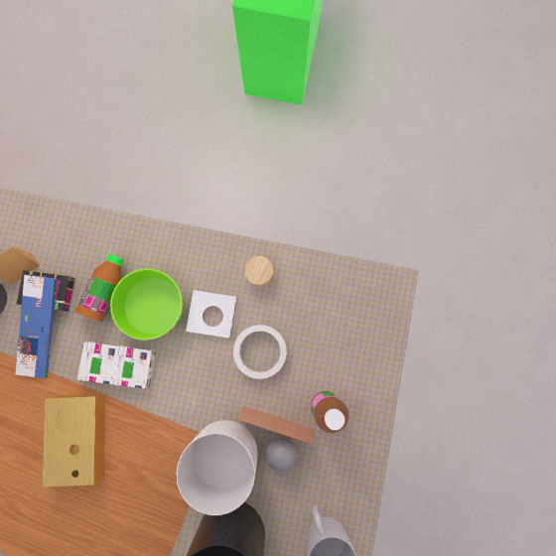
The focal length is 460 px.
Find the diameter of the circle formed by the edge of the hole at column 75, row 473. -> about 1.3 centimetres
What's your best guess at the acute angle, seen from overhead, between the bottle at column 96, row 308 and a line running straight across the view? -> about 68°
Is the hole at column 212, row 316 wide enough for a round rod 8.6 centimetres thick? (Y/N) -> N
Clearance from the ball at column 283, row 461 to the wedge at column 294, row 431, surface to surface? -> about 1.4 centimetres
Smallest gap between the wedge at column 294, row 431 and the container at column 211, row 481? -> about 1.8 centimetres
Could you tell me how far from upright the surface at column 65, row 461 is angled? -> about 90°
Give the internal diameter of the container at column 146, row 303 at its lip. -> about 12.4 centimetres
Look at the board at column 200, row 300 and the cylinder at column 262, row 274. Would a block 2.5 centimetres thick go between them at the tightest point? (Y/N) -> Y
